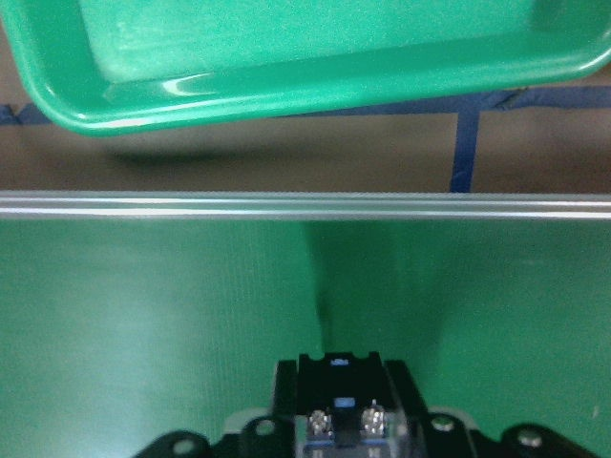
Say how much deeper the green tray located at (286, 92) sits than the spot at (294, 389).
4.7 centimeters
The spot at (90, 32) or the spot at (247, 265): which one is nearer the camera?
the spot at (247, 265)
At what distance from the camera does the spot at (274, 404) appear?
12.8 centimeters
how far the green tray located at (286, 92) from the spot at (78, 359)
13.8 centimeters
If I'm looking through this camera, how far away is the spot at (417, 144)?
21.5 centimeters
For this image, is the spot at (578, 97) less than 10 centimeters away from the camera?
nope
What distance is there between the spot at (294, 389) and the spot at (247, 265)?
4.9 centimeters
